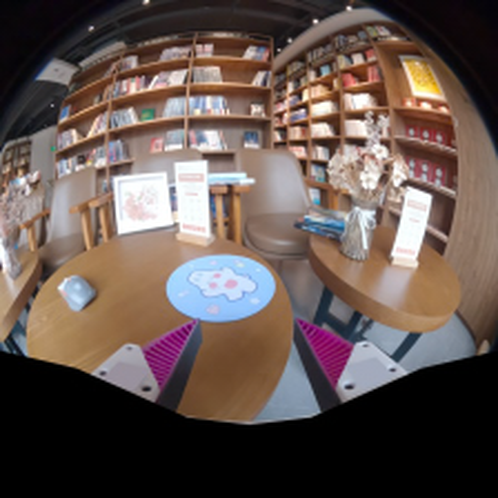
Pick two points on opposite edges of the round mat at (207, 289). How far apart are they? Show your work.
Physical size ≈ 19.4 cm
Endpoints: (167, 289), (274, 289)
Size in pixels = 274 − 167 = 107 px
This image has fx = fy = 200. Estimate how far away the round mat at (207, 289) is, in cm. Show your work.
Distance from the camera = focal length × physical size ÷ size in pixels = 200 × 19.4 ÷ 107 = 36.3 cm
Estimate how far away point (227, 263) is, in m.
0.416
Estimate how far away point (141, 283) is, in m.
0.337
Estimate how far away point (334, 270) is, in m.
0.406
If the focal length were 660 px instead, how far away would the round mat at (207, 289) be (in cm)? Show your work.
Distance from the camera = focal length × physical size ÷ size in pixels = 660 × 19.4 ÷ 107 = 119.7 cm
